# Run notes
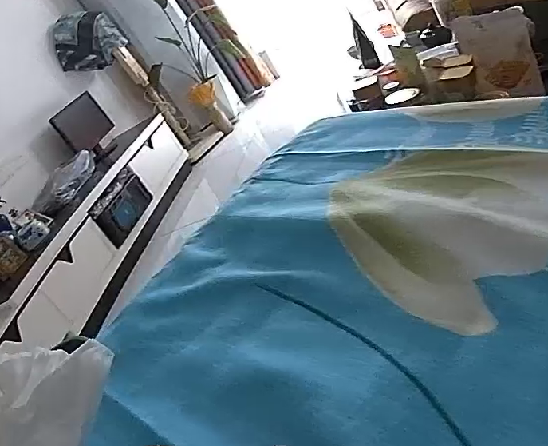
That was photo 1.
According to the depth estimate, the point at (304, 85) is 3.35 meters from the camera.
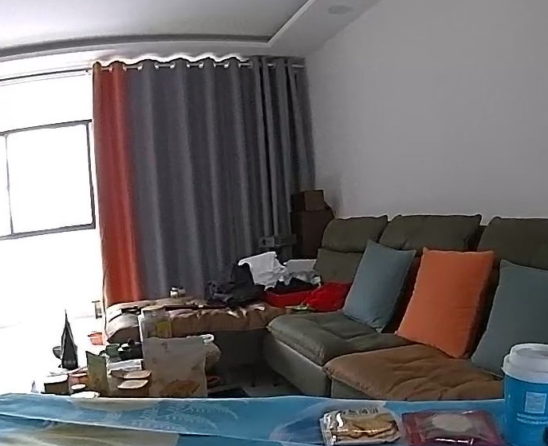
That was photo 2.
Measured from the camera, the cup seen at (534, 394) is 0.31 meters away.
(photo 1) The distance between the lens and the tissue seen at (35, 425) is 0.17 meters.
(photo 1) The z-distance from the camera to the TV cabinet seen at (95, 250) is 2.05 meters.
